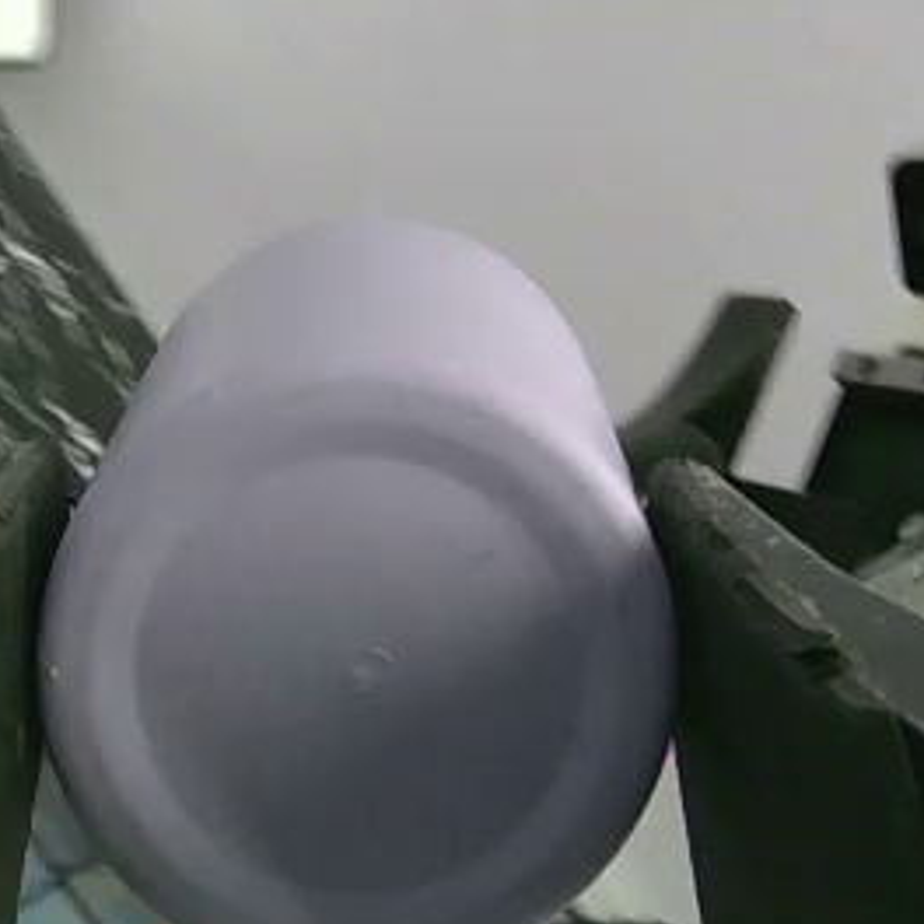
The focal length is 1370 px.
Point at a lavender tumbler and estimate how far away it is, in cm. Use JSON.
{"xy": [362, 645], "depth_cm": 12.7}
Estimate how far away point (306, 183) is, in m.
0.870
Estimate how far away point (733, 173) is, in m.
0.785
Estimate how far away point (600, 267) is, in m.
0.822
